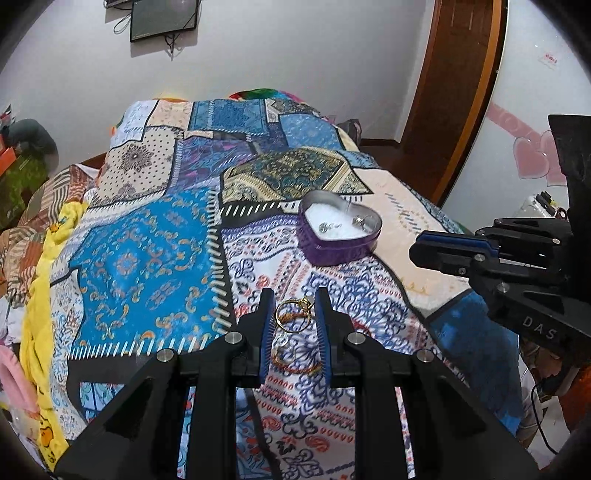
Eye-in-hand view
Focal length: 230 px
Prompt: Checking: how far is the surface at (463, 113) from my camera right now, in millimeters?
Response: roughly 1243 millimeters

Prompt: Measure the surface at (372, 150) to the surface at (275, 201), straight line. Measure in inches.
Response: roughly 81 inches

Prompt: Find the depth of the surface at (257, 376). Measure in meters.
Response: roughly 0.07 meters

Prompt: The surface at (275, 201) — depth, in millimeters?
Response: roughly 312 millimeters

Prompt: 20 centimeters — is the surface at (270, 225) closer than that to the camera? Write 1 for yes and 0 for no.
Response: 0

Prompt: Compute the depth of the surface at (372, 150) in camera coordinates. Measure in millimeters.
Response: roughly 2023 millimeters

